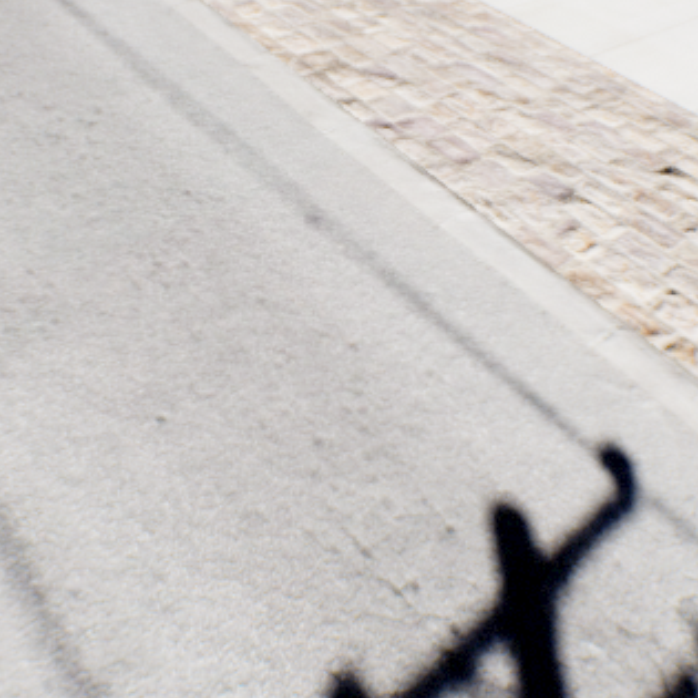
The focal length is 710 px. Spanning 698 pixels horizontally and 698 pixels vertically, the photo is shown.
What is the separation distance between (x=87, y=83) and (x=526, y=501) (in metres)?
4.70

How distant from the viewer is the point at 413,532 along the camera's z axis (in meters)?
3.66

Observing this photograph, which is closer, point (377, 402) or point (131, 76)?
point (377, 402)

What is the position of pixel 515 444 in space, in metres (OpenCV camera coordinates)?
(0.88, 0.48, 4.09)

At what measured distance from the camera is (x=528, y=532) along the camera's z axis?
12.4ft

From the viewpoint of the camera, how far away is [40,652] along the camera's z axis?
3036 millimetres

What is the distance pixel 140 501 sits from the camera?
3494 mm

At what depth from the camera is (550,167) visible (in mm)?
5852

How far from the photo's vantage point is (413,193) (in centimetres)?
539

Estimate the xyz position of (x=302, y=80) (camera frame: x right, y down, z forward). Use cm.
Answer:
(-44, -249, 621)

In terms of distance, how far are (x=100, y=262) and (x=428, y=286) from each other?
215 centimetres

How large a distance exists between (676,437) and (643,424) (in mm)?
184

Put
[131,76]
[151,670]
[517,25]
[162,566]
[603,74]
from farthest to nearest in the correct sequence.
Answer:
[517,25] → [603,74] → [131,76] → [162,566] → [151,670]

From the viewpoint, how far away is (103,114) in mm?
5401

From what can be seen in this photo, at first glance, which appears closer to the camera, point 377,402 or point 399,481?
point 399,481

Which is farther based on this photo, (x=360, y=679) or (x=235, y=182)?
(x=235, y=182)

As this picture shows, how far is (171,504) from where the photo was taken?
3.52 meters

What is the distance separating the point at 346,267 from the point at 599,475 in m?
1.93

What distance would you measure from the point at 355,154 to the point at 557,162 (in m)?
1.71

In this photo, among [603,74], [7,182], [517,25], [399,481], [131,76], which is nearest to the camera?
[399,481]

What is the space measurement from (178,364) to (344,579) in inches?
56.9

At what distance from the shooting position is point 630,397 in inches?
175

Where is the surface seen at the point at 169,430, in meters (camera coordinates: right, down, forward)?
(-0.95, 0.40, 3.76)
